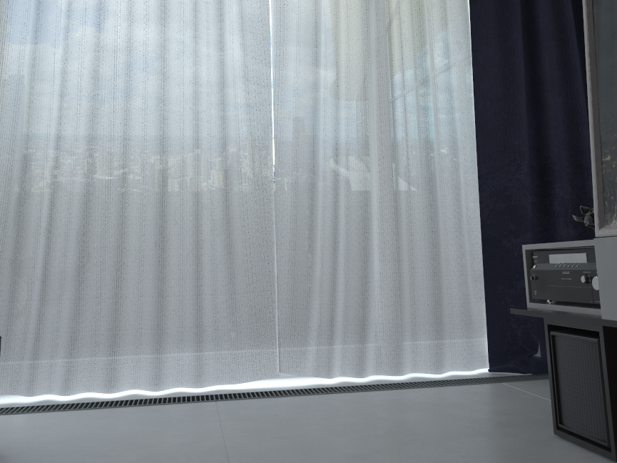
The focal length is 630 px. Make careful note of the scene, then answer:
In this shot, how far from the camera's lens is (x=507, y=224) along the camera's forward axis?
2743 mm

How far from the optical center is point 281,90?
2.61m

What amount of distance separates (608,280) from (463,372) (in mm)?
1365

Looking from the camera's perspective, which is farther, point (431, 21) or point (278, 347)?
point (431, 21)

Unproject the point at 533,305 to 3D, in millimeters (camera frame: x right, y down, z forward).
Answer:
(664, 217, 1903)

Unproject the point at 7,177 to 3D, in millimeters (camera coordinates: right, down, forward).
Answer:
(-1163, -206, 2420)

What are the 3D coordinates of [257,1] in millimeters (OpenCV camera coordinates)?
(-218, -987, 2617)

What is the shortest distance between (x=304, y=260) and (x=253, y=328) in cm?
33

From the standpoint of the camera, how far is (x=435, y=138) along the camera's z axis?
2760mm

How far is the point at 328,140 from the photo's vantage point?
2.66 meters

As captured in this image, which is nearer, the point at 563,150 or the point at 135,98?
the point at 135,98

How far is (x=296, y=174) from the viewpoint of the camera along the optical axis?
2.63 m

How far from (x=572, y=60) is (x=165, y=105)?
72.1 inches

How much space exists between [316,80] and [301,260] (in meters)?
0.75

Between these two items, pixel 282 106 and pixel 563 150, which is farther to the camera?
pixel 563 150

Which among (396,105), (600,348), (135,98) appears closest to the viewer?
(600,348)

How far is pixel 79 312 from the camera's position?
2.39m

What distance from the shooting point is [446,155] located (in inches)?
108

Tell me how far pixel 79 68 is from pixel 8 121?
0.34m

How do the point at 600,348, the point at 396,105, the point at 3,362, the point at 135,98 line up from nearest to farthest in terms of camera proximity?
the point at 600,348 → the point at 3,362 → the point at 135,98 → the point at 396,105

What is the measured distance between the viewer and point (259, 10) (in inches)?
103

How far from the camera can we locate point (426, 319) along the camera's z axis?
2.67 meters

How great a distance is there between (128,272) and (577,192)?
77.1 inches
